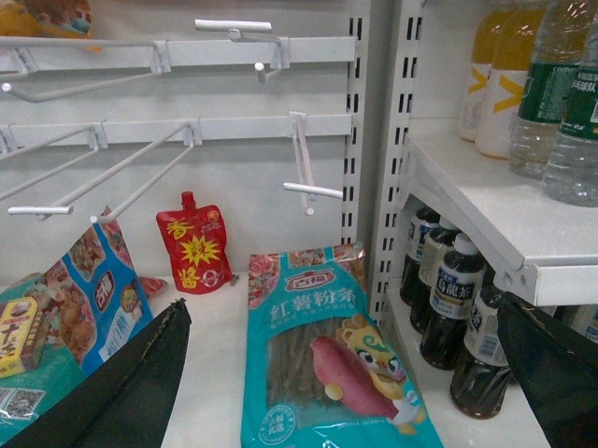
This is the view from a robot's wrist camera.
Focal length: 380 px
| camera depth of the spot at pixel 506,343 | 0.096 m |
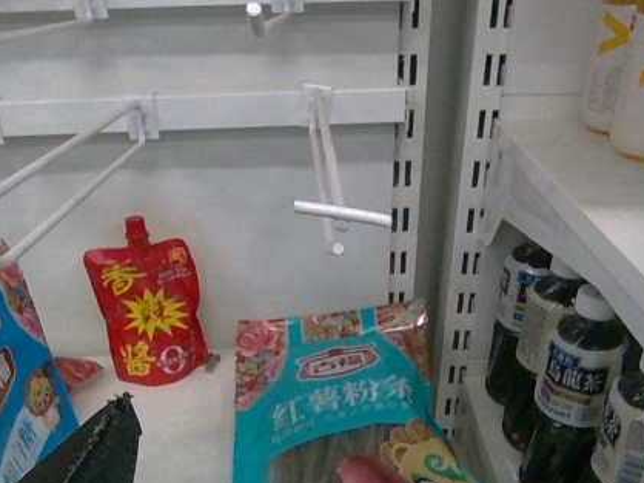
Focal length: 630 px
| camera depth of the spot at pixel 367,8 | 0.534 m |
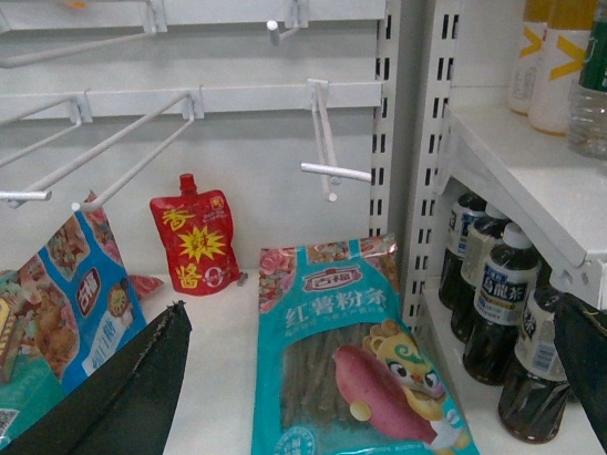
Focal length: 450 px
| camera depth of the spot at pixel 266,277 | 0.634 m |
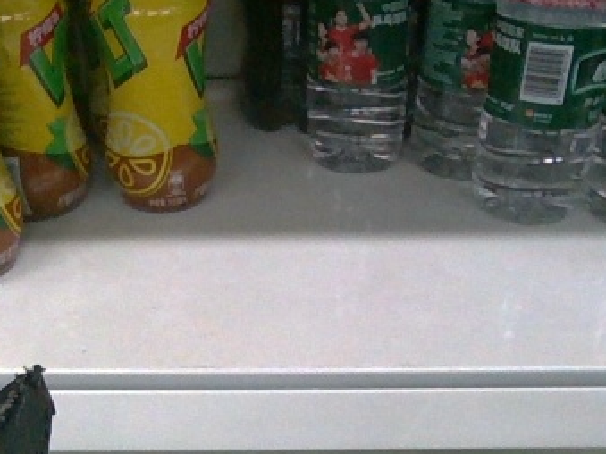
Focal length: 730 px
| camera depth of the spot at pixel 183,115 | 0.395 m |
